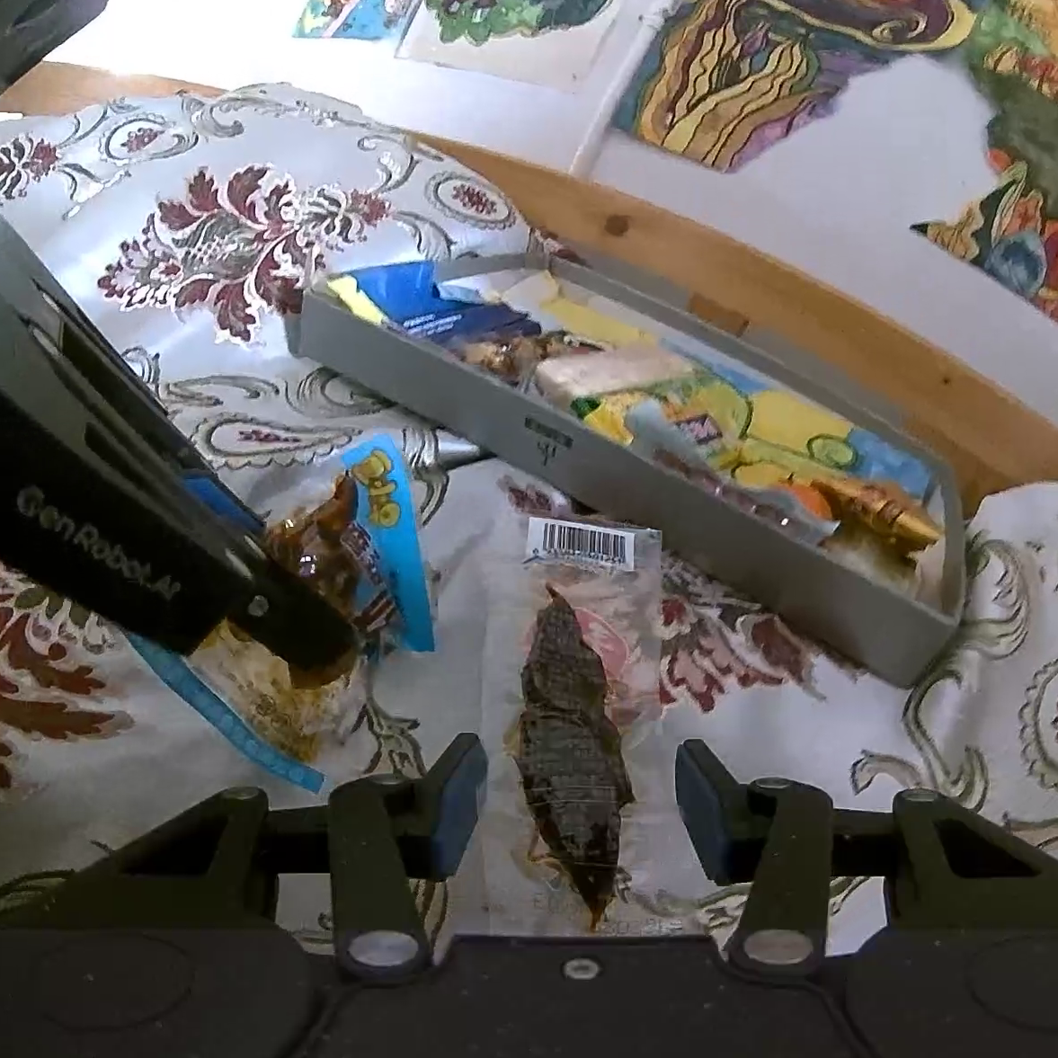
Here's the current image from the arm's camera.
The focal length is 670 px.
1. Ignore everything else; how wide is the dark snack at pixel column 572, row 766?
0.022 meters
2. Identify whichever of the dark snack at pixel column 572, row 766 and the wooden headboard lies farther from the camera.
the wooden headboard
